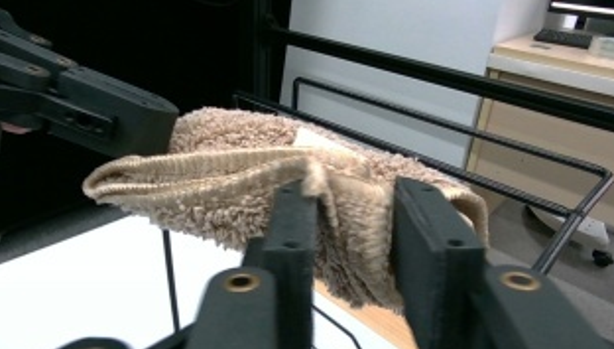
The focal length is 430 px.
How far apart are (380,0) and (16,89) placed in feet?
4.623

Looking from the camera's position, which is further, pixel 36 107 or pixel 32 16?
pixel 32 16

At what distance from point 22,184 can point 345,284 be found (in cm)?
165.0

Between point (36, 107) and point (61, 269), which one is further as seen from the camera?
point (61, 269)

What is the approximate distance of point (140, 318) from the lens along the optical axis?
434 millimetres

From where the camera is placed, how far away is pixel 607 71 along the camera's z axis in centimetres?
105.6

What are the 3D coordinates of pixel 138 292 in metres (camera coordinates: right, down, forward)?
(-0.183, 0.129, 0.465)

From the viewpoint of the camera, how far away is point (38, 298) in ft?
1.477

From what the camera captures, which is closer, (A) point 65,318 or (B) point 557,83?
(A) point 65,318

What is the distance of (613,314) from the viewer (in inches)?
51.01

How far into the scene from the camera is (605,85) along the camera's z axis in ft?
3.421

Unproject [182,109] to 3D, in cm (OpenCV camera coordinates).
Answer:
(-45.8, -23.8, 159.0)

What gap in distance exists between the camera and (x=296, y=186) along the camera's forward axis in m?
0.108

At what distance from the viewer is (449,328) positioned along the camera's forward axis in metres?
0.076

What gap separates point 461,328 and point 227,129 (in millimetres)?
112

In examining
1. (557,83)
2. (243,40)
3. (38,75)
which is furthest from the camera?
(243,40)

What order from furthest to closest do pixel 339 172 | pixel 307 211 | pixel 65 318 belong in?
pixel 65 318 > pixel 339 172 > pixel 307 211

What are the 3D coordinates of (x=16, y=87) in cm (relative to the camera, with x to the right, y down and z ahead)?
(-9.4, -2.8, 14.1)

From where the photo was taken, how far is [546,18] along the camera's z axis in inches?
58.26

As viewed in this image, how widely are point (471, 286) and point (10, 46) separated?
0.572 ft

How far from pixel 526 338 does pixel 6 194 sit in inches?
67.34

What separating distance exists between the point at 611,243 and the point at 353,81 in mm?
1188

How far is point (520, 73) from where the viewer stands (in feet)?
3.853
